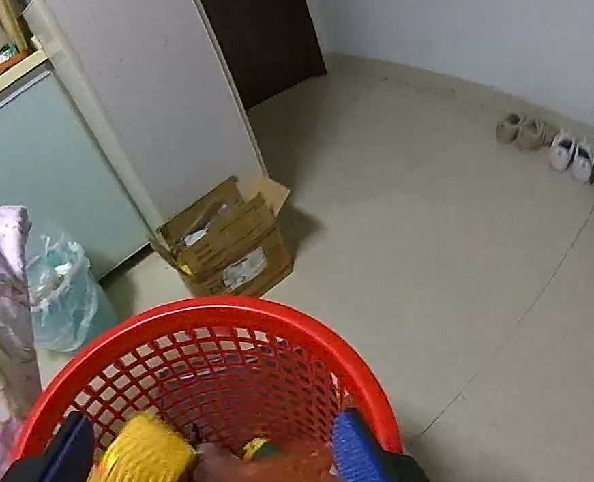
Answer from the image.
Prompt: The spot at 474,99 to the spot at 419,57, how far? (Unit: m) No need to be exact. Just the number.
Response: 0.3

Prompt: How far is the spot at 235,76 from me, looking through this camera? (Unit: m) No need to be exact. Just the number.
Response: 2.0

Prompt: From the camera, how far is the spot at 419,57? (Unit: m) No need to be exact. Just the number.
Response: 1.8

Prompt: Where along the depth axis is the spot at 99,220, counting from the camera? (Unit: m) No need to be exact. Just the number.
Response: 1.2

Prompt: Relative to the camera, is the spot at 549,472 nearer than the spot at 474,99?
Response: Yes

